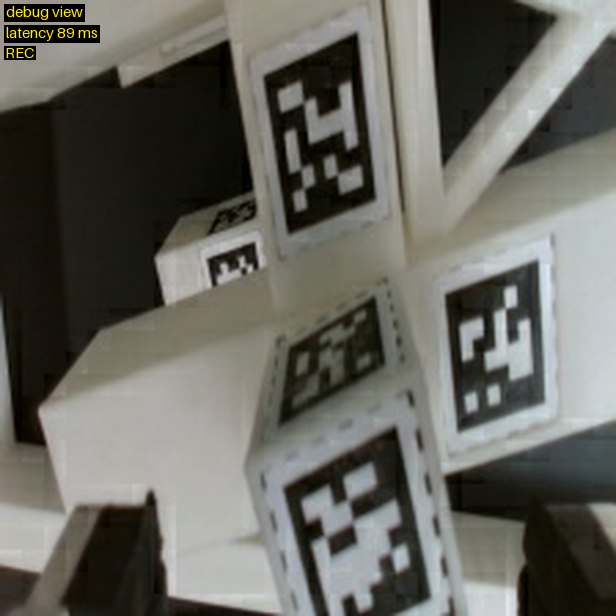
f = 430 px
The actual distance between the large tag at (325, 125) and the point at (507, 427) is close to 0.06 m.
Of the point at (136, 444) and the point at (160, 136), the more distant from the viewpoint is the point at (160, 136).
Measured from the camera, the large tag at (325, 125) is 0.09 m away.
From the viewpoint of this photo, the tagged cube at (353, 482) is 0.07 m away.
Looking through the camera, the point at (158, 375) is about 0.10 m away.
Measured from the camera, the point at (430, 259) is 0.10 m away.
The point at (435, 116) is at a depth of 0.10 m.
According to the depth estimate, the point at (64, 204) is 0.20 m from the camera.
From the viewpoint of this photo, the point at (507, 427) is 0.10 m away.
